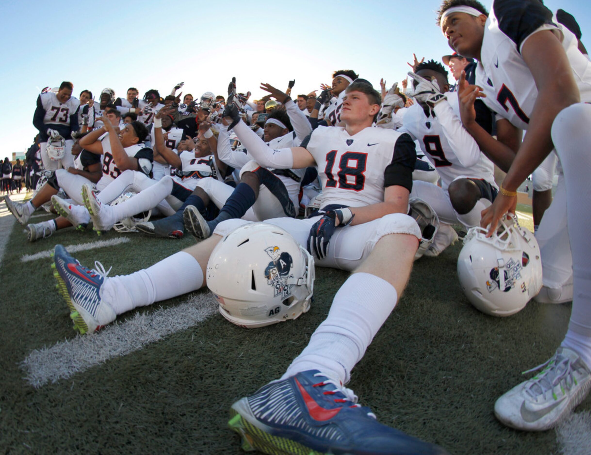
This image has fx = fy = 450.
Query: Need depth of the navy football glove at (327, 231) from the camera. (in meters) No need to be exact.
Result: around 1.46 meters
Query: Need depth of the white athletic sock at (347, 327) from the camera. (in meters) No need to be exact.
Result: around 0.95 meters
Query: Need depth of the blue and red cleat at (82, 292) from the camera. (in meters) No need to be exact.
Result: around 1.19 meters
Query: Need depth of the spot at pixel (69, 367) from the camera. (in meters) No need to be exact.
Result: around 1.08 meters
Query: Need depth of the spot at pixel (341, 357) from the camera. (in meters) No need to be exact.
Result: around 0.91 meters
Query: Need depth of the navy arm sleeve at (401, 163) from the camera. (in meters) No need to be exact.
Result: around 1.66 meters
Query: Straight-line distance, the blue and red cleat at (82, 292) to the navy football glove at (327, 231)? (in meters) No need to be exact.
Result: around 0.74 meters
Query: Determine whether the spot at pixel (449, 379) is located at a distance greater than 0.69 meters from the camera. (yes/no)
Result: yes
